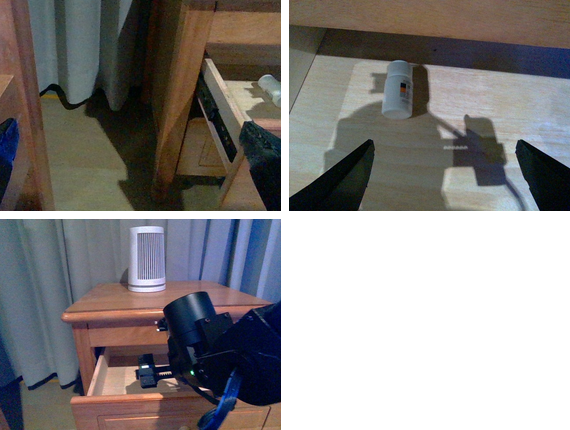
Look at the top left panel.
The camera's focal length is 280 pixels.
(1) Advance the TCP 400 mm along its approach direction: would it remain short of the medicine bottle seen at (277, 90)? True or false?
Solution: false
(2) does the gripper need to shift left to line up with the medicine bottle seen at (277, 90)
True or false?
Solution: false
